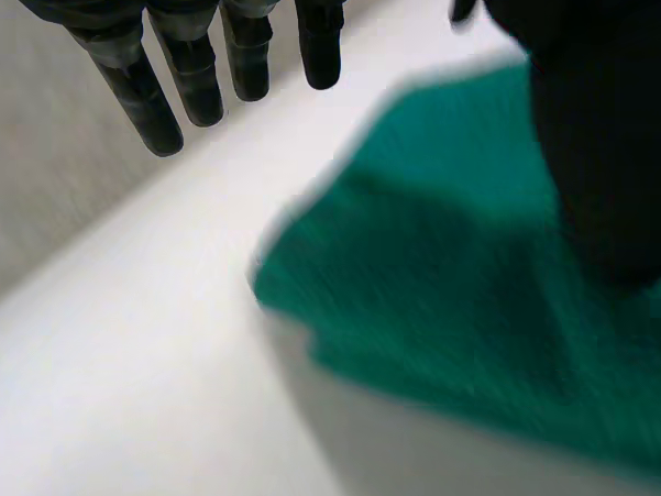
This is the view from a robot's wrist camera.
what is distance of the point at [47, 223] to the camera

24.3 in

Seen from the camera, which is farther off, the point at [85, 160] or the point at [370, 76]?

The point at [85, 160]

I want to know how far the point at [64, 215] is from the point at [28, 140].

4.3 in

Distance of the point at [89, 224] from the lens?

25.3 in

what is distance of the point at [64, 215] to the camera

24.5 in

What's the straight distance from the point at [47, 223] over to the point at [370, 76]?

19.6 in

How far is the point at [133, 220] from me, looking through this camera?

21.2 in

